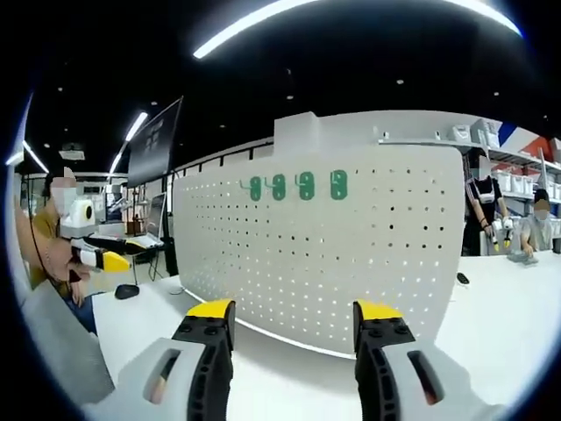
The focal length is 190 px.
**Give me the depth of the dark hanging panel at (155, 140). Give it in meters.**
The depth is 0.658 m.

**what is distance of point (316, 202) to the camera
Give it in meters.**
Roughly 0.285 m.

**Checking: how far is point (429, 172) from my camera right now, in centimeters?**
I'd say 20.0 cm.

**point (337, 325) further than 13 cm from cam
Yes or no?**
Yes

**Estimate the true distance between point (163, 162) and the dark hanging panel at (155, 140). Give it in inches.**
About 7.4 in, straight-line.

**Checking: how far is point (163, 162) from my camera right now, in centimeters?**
It's roughly 61.4 cm from the lens.

